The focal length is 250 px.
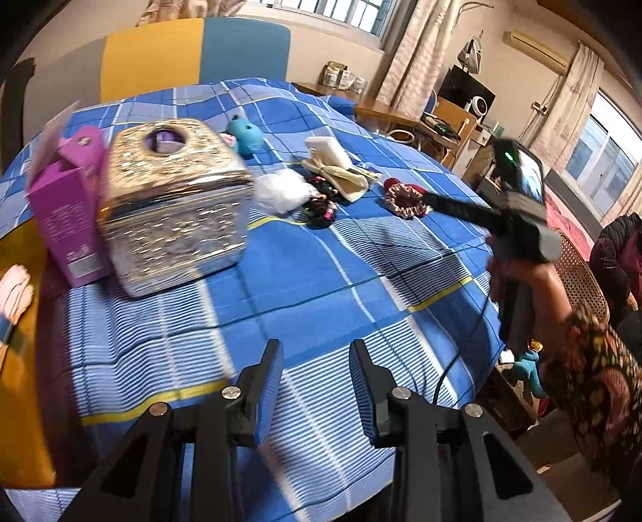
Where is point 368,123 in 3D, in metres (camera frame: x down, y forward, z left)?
(-0.751, 0.983, -0.256)

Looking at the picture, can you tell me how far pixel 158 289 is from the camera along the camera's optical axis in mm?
181

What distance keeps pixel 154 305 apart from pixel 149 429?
153 millimetres

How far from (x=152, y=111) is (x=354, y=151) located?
55.5 cm

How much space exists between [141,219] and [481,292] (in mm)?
404

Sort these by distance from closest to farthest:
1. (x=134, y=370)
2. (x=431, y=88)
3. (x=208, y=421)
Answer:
(x=208, y=421), (x=134, y=370), (x=431, y=88)

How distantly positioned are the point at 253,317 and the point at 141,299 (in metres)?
0.105

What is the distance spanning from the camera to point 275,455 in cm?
13.4

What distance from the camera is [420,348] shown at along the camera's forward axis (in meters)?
0.220

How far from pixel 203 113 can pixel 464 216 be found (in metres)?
0.659

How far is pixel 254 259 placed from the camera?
24.0 centimetres

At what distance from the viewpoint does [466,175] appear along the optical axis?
2119 millimetres

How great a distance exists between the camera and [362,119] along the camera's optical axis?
0.875 metres

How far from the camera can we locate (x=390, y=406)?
0.242 ft

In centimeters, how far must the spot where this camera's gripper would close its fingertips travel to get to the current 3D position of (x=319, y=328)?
7.8

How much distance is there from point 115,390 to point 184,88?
89.4cm

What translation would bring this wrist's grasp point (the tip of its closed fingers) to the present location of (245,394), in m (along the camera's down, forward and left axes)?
(0.005, -0.053, 0.024)

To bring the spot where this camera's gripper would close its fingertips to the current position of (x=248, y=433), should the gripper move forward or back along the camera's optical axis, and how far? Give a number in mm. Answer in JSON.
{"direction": "back", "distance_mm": 67}

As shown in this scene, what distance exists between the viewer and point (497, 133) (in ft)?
5.993

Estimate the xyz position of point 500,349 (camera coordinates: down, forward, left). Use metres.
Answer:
(0.091, 0.252, -0.248)

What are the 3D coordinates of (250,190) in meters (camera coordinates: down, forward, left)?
(-0.068, 0.172, 0.049)

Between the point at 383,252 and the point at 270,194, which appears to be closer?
the point at 270,194

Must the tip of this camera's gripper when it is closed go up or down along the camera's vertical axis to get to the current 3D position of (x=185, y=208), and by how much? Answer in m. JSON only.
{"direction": "up", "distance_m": 0.084}

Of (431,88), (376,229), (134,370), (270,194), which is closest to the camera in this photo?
(134,370)

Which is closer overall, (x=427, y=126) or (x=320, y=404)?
(x=320, y=404)

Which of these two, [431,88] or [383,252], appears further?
[431,88]

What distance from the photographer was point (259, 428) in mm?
66
